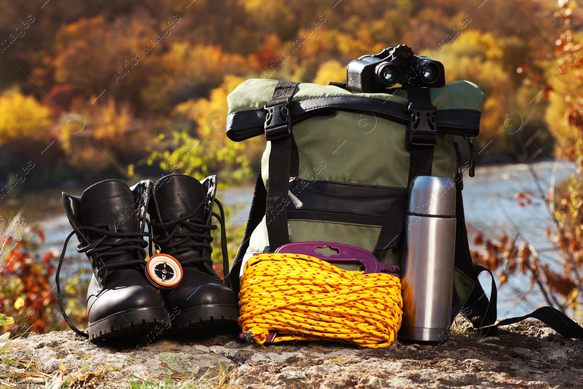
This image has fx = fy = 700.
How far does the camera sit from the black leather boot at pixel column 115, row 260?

107.7cm

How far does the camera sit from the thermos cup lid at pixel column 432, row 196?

104.5cm

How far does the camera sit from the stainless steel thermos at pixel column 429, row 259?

105.1cm

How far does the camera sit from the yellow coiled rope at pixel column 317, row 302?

101.8cm

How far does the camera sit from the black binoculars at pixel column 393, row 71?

116.6cm

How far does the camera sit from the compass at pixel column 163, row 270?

106.8cm

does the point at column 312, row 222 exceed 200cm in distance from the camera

no

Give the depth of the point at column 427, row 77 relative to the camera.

116.9cm

